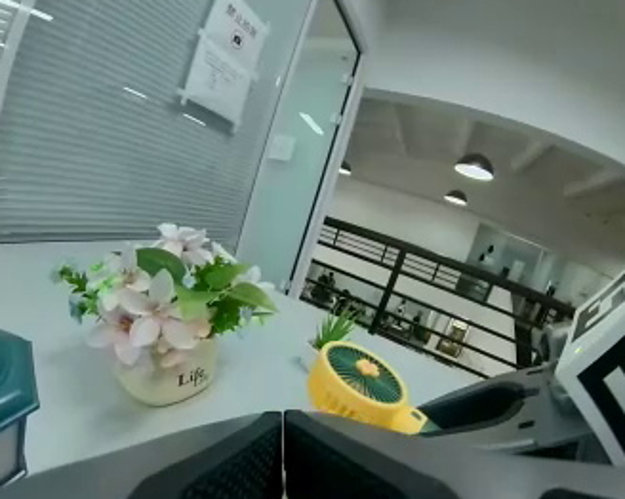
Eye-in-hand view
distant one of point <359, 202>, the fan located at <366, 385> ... point <359, 202>
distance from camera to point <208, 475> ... 2.1 inches
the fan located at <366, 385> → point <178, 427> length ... 8.2 inches
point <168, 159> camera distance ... 35.3 inches
